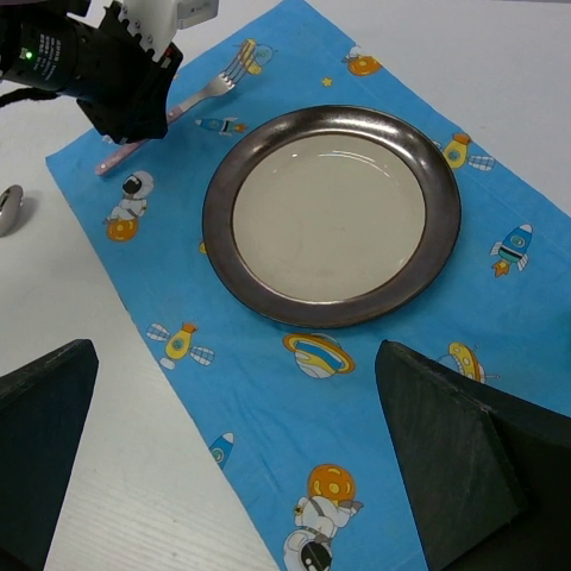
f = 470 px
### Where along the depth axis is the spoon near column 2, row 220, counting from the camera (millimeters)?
I'd say 505 mm.

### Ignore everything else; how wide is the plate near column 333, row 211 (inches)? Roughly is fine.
Maybe 9 in.

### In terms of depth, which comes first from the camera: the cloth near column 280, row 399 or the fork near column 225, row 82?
The cloth sits closer.

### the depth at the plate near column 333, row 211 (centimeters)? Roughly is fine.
Depth: 43 cm.

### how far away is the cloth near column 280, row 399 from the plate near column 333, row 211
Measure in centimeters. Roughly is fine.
~18 cm

